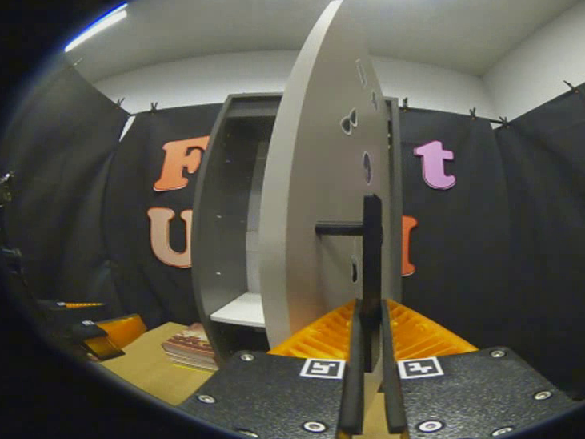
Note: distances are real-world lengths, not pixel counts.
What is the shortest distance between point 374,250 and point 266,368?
0.261 ft

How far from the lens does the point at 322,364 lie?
0.208 ft

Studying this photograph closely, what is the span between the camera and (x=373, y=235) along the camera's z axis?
0.116 meters

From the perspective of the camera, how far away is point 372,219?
11.6 cm

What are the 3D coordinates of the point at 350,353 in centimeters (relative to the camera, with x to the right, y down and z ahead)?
(1.6, 5.2, 7.4)

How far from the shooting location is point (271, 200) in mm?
110

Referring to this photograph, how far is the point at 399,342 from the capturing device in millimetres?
77

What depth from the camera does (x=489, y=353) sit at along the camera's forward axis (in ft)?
0.156

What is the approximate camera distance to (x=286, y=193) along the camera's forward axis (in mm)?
107

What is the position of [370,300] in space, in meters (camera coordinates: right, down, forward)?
(0.036, 0.046, 0.117)

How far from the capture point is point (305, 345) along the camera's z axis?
8.1 cm

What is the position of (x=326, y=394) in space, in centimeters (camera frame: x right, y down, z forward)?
(0.4, 5.0, 5.0)

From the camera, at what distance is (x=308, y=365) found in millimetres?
64
